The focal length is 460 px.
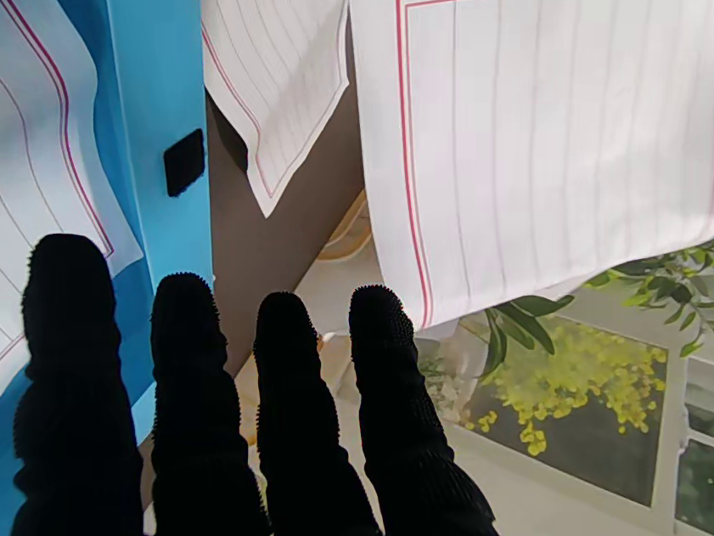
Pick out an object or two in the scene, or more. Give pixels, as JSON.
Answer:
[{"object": "held sheet", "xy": [547, 139]}]

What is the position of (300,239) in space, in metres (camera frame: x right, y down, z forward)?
(-0.074, -0.038, 0.601)

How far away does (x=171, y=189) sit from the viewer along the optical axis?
0.181 meters

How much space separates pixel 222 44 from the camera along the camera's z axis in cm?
27.7

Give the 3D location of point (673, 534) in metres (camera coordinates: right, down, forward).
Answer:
(0.279, 0.238, 0.449)

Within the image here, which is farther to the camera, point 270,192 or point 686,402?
point 686,402

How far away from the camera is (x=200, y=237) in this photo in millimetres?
225

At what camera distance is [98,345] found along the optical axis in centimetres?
7.7

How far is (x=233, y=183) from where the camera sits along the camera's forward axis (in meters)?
0.365

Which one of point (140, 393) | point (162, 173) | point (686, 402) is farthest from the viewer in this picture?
point (686, 402)

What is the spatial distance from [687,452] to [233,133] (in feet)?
1.709

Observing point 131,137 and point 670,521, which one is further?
point 670,521

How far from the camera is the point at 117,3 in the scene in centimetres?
12.1

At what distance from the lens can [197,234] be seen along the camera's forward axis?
0.726 ft

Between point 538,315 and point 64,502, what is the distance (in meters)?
0.599

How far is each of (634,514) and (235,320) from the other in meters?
0.422

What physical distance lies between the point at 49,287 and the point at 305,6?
1.154 ft

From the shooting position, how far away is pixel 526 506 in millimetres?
464
